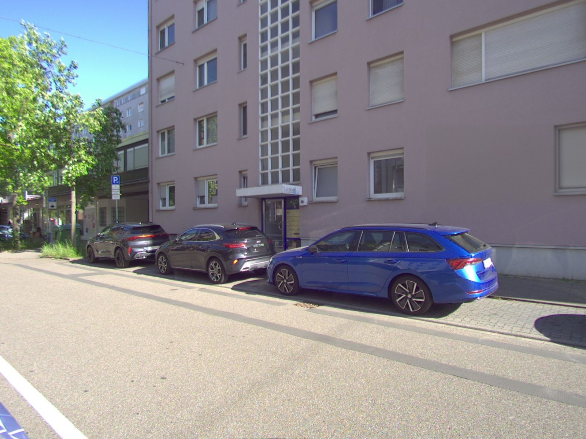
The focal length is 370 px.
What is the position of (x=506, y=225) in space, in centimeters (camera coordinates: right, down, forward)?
(517, 14, 911)

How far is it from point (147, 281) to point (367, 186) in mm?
7011

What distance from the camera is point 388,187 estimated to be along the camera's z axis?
539 inches

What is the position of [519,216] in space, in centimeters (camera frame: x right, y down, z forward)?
(536, -9, 893)

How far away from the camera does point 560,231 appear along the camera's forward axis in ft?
27.7

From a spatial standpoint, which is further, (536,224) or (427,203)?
(427,203)

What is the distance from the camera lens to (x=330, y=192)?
41.4ft

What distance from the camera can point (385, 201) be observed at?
1105 centimetres

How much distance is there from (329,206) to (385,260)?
6046 mm

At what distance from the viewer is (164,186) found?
19.1 metres

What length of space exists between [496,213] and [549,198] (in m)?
1.10

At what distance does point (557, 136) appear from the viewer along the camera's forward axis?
8.71 metres

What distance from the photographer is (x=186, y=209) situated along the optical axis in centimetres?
1750

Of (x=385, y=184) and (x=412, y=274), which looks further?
(x=385, y=184)

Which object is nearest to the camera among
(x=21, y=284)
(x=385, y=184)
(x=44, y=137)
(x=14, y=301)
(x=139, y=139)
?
(x=14, y=301)

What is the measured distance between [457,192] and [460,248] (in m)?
4.68

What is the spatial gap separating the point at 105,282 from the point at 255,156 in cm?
731

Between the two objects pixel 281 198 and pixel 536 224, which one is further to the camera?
pixel 281 198

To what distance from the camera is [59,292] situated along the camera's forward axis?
808cm

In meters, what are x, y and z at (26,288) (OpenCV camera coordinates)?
(-6.46, 1.63, 8.56)

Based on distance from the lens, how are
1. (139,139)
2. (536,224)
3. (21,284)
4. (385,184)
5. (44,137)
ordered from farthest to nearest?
(139,139) → (44,137) → (385,184) → (21,284) → (536,224)

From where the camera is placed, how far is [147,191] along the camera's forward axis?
23.3 metres

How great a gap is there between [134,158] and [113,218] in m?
5.66
